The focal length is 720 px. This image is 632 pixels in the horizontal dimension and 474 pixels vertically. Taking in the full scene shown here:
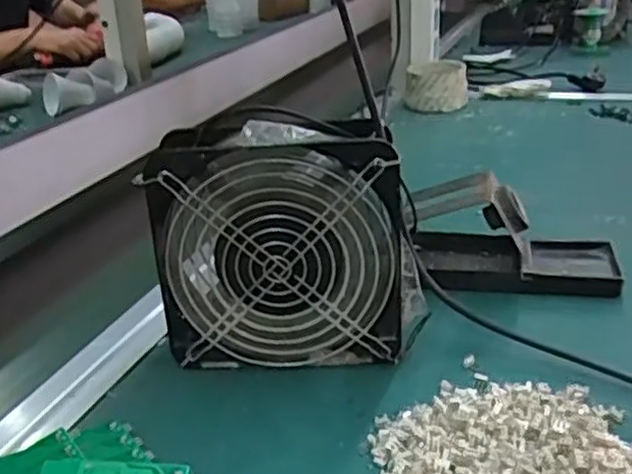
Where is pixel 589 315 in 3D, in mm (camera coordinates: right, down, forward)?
(189, 54, 509)

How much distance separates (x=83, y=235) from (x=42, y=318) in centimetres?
8.8

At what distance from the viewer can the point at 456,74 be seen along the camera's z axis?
3.432 feet

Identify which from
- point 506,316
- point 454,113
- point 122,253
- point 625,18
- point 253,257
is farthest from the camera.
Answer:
point 625,18

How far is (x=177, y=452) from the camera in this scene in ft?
1.265

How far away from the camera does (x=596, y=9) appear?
1464 millimetres

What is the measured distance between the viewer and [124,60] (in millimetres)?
1311

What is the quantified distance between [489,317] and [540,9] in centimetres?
129.2

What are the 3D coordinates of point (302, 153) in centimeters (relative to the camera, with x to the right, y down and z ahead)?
(-0.8, -4.8, 41.5)

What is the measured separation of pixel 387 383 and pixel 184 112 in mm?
584

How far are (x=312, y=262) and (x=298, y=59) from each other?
37.50 inches

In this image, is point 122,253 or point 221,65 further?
point 221,65

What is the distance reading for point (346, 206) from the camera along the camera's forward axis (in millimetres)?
418

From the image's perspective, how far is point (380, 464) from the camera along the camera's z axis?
1.241ft

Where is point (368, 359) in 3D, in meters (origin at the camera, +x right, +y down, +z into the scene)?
(0.033, 0.078, 0.465)

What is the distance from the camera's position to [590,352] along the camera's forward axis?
0.452 metres

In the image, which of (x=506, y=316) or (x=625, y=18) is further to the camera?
(x=625, y=18)

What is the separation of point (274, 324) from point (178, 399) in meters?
0.075

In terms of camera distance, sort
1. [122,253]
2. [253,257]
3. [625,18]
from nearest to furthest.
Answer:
1. [253,257]
2. [122,253]
3. [625,18]

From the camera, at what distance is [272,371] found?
46.5cm

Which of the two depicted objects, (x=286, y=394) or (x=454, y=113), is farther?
(x=454, y=113)

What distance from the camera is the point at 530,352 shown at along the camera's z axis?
0.464 meters

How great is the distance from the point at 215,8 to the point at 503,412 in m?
1.894
